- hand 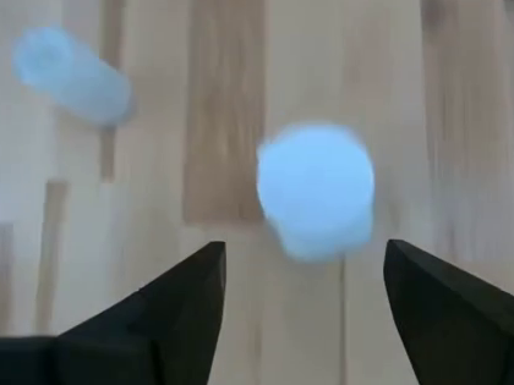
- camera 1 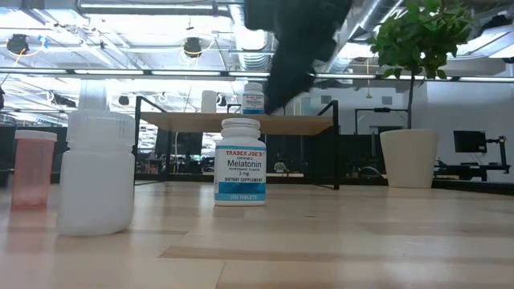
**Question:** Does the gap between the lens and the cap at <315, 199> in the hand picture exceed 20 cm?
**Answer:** no

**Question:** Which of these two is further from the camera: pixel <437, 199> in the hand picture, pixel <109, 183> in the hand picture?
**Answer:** pixel <109, 183> in the hand picture

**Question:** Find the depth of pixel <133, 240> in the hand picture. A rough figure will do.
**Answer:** 23 cm

